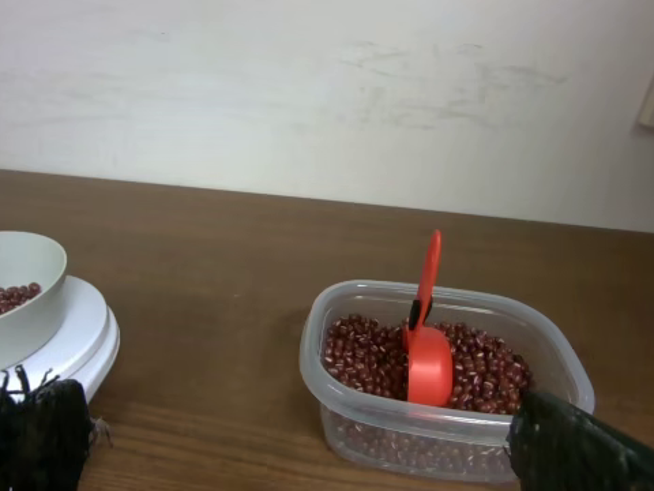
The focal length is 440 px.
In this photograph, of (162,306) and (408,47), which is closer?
(162,306)

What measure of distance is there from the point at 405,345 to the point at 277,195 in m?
0.387

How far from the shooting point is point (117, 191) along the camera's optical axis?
60.4 cm

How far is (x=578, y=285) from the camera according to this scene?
0.480m

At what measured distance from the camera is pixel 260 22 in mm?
532

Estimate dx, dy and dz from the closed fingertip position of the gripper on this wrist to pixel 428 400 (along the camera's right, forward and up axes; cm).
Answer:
(6.4, 16.6, -5.6)

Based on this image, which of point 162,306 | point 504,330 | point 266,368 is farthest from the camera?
point 162,306

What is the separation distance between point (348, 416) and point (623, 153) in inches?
21.38

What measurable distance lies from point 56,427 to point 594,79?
0.628 meters

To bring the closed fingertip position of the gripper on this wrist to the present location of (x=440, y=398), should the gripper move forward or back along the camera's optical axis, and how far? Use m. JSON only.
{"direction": "forward", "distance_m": 0.167}

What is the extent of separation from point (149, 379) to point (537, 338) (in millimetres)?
269

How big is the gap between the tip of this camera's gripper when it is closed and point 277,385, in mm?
240

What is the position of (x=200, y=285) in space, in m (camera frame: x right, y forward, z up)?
(-0.122, 0.423, -0.039)

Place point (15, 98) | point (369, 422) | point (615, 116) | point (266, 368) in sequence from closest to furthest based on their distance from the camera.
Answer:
point (369, 422), point (266, 368), point (615, 116), point (15, 98)

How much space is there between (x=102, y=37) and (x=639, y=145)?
0.695 m

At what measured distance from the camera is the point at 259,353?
0.348 m

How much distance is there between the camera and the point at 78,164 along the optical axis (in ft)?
2.101

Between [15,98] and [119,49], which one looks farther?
[15,98]

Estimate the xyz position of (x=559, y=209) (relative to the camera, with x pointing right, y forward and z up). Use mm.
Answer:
(317, 616, 49)

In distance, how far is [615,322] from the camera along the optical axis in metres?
0.428

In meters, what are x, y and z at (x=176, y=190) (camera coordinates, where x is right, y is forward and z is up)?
(-0.216, 0.624, 0.079)

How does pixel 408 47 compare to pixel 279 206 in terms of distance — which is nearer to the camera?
pixel 408 47

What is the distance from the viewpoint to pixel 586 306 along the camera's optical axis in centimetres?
44.8

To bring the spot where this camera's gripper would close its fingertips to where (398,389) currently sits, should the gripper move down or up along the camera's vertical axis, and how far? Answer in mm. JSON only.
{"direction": "down", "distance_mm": 53}

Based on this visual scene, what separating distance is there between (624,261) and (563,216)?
0.343ft

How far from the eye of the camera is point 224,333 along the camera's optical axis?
1.198ft

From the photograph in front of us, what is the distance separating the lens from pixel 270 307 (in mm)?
402
